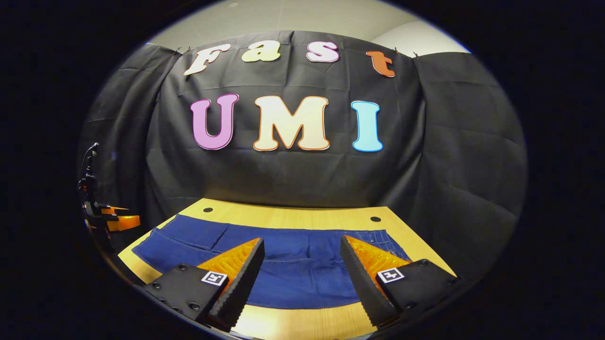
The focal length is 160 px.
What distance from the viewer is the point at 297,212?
0.723 m

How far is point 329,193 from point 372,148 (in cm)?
34.4

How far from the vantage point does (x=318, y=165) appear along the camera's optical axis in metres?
0.701

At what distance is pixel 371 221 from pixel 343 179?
27.2cm

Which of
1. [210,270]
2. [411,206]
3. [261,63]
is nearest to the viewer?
[210,270]

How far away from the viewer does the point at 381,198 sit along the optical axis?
0.781 metres

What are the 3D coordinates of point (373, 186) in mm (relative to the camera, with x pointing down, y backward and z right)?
(77, -753, 378)

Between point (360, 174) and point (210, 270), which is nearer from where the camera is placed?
point (210, 270)

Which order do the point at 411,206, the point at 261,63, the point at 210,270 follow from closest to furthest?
the point at 210,270 < the point at 261,63 < the point at 411,206

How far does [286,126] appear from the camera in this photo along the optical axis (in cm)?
63.2

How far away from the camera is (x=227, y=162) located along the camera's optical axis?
0.658m

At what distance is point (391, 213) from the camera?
2.221 ft

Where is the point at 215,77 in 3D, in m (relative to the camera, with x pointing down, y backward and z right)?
(-0.564, -0.523, -0.453)

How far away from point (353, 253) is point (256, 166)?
2.090 ft

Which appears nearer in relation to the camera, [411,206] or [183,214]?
[183,214]

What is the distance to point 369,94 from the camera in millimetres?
621

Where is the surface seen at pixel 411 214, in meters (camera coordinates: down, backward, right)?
(0.326, -0.829, 0.761)

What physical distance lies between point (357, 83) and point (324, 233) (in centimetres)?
81.4

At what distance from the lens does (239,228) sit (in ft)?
1.779

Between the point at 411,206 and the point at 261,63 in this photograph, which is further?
the point at 411,206

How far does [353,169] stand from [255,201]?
52.9 cm

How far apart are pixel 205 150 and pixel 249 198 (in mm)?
361

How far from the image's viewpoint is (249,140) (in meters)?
0.639
